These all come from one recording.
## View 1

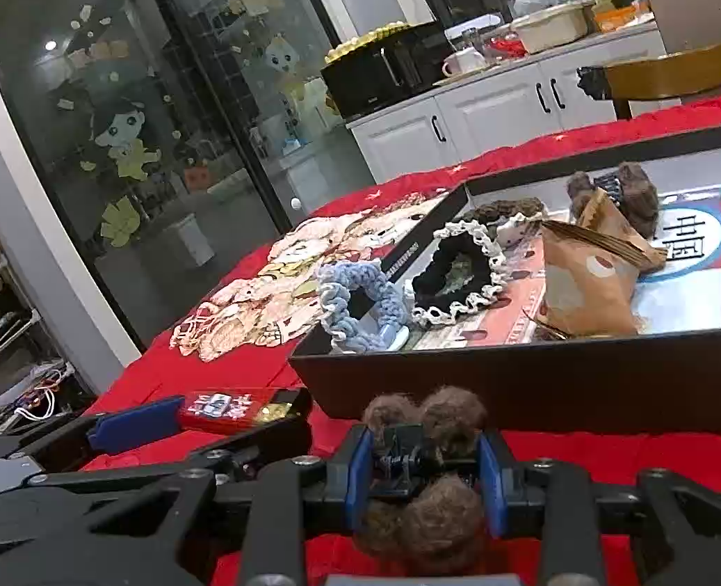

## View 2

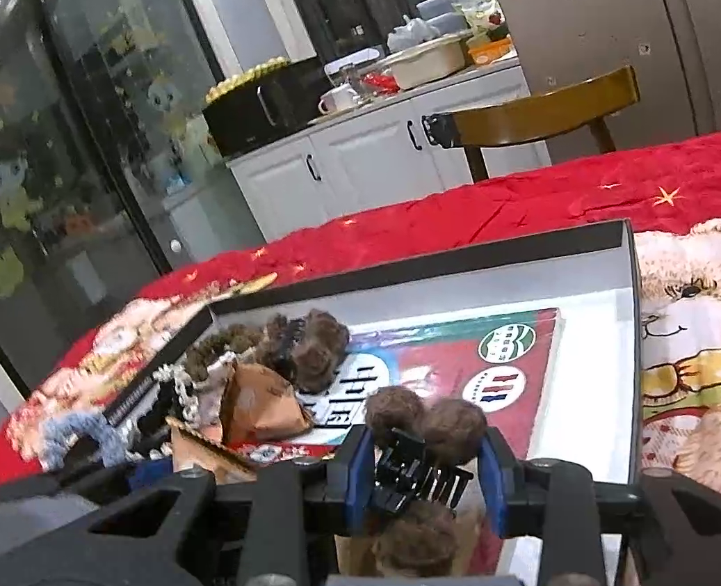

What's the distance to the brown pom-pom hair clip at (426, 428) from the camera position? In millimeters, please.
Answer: about 137 millimeters
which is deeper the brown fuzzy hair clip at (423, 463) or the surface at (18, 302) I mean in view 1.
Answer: the surface at (18, 302)
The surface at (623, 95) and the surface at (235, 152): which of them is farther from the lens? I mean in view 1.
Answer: the surface at (235, 152)
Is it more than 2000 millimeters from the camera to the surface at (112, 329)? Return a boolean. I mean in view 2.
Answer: false
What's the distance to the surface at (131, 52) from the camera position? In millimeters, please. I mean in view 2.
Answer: about 1958 millimeters
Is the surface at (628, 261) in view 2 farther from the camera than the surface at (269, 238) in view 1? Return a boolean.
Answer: false
